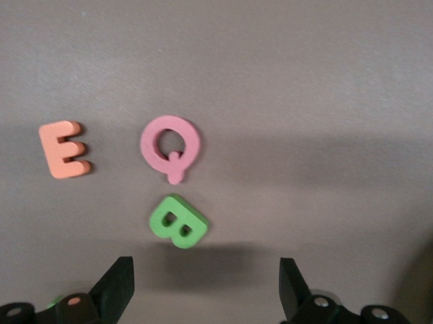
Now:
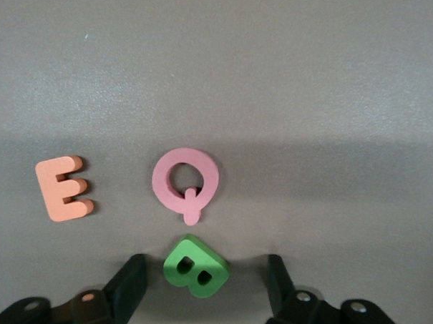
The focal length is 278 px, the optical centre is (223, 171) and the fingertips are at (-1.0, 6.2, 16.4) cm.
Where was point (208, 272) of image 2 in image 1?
[189, 226]
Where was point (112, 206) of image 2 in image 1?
[106, 167]
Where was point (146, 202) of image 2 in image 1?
[135, 164]
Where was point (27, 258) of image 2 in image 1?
[32, 211]
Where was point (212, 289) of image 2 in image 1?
[192, 240]
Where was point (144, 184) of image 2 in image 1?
[134, 148]
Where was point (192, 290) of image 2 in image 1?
[174, 241]
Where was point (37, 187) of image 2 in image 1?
[40, 148]
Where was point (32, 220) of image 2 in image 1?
[36, 178]
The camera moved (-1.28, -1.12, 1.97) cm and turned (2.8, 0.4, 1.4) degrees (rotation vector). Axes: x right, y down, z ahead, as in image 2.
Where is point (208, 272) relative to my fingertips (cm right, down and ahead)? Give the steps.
Same point in image 1: (189, 226)
Lens distortion: small
With the camera's turn undone = (189, 226) rotated by (-2.8, -0.4, -1.4) degrees = (188, 241)
Shift in y = 241 − 272 = -31 px
Pixels from centre = 241 − 171 = 70 px
Depth = (focal length × move down − pixels from centre × move ahead) / shift = (278 × (-1.12) − 70 × 1.97) / (-31) = (-311.36 − 137.9) / (-31) = -449.26 / (-31) = 14.5 cm
Right of the camera = (x − centre x) × depth / focal length = (208 − 223) × 14.5 / 278 = -0.8 cm
Down from the camera = (y − centre y) × depth / focal length = (272 − 171) × 14.5 / 278 = 5.3 cm
Offset = (right, down, depth) − fingertips = (-0.8, 5.3, 14.5) − (-1.0, 6.2, 16.4) = (0.2, -0.9, -1.9) cm
Between the fingers? maybe
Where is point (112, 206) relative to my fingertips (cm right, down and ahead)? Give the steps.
Same point in image 1: (106, 167)
Lens distortion: small
With the camera's turn undone = (106, 167) rotated by (-2.8, -0.4, -1.4) degrees = (104, 183)
Shift in y = 183 − 206 = -23 px
Pixels from centre = 183 − 171 = 12 px
Depth = (focal length × move down − pixels from centre × move ahead) / shift = (278 × (-1.12) − 12 × 1.97) / (-23) = (-311.36 − 23.64) / (-23) = -335 / (-23) = 14.6 cm
Right of the camera = (x − centre x) × depth / focal length = (112 − 223) × 14.6 / 278 = -5.8 cm
Down from the camera = (y − centre y) × depth / focal length = (206 − 171) × 14.6 / 278 = 1.8 cm
Offset = (right, down, depth) − fingertips = (-5.8, 1.8, 14.6) − (-1.0, 6.2, 16.4) = (-4.8, -4.4, -1.8) cm
Between the fingers? no
